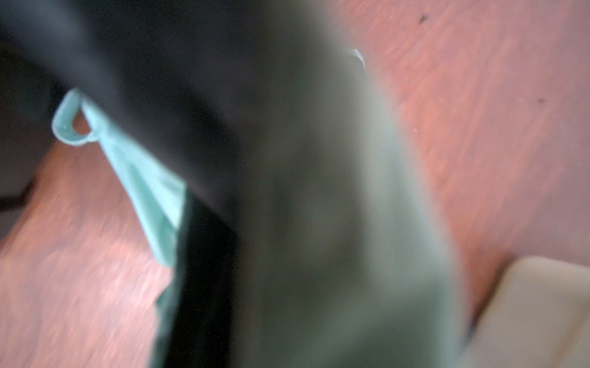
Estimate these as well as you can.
**Question:** Is the loop strap at (72,123) less than 20 cm out from the lens? Answer in JSON.
**Answer:** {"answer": true}

**Question:** From where this photo was taken, how far away is the surface at (437,28), in cm? Answer in JSON.
**Answer:** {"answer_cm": 12.6}

**Question:** Compute the depth of the surface at (68,111) in camera coordinates. (Unit: cm) Answer in JSON.
**Answer:** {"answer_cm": 9.2}

**Question:** For the surface at (490,204) and the surface at (26,188), whose distance to the camera is larger? Answer in JSON.
**Answer:** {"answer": "surface at (490,204)"}

**Question:** Looking at this photo, would you say the surface at (534,33) is nearer to the camera than the surface at (77,212)? Answer in JSON.
**Answer:** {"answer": false}

